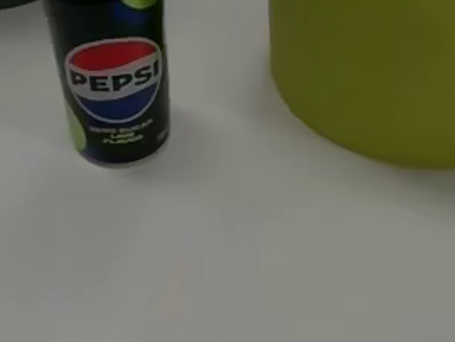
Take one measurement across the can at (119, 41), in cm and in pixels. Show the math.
Actual size ≈ 4.7 cm
Edge pixels: (55, 50), (163, 35)
Apparent size = √((163 - 55)² + (50 - 35)²) = 109 px
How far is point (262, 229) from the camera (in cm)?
30.3
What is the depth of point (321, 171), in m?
0.32
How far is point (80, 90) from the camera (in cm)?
29.6
